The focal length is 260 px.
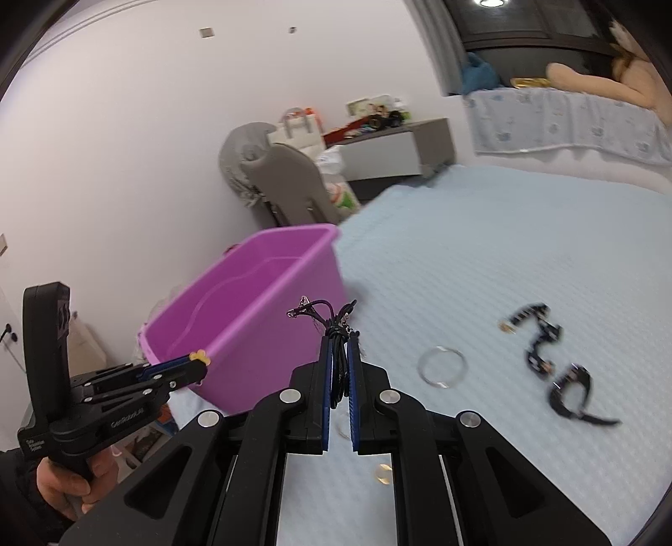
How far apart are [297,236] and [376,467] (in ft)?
1.375

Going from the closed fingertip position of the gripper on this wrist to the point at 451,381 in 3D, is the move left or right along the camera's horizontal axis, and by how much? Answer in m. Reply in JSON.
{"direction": "right", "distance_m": 0.163}

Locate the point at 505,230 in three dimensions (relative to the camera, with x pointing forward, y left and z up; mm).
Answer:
(558, -437, 145)

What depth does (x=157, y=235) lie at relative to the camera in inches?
43.59

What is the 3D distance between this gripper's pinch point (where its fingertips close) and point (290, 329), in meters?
0.250

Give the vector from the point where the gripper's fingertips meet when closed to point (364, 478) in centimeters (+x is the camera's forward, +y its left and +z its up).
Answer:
(12.5, -3.3, -20.2)

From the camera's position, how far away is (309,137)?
1.045m

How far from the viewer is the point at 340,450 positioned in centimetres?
29.7

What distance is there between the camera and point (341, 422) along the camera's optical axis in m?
0.335

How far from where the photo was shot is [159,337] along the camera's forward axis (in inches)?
15.41

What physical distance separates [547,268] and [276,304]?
532 millimetres

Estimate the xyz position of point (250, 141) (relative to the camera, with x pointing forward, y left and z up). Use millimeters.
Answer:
(1132, 453, 753)

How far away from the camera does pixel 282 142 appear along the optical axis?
1033 mm

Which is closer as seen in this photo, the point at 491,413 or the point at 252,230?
the point at 491,413

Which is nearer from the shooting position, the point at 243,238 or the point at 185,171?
the point at 185,171

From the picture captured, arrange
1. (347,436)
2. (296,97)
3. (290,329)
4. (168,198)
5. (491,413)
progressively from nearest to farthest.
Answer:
1. (491,413)
2. (347,436)
3. (290,329)
4. (168,198)
5. (296,97)

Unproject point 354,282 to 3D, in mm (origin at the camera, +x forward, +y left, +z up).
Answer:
(602, -40, 10)

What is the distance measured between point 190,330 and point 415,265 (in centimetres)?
50.7

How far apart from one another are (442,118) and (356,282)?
3.340 ft

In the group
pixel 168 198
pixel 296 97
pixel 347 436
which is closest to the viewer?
pixel 347 436

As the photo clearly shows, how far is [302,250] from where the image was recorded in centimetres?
51.2

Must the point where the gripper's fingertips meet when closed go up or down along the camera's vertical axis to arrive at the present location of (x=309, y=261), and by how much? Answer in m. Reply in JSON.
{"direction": "up", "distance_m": 0.071}

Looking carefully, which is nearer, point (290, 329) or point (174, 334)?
point (290, 329)

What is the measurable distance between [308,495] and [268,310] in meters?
0.255

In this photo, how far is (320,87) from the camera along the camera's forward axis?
1313 millimetres

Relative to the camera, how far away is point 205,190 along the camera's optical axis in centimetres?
124.7

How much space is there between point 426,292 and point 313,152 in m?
0.912
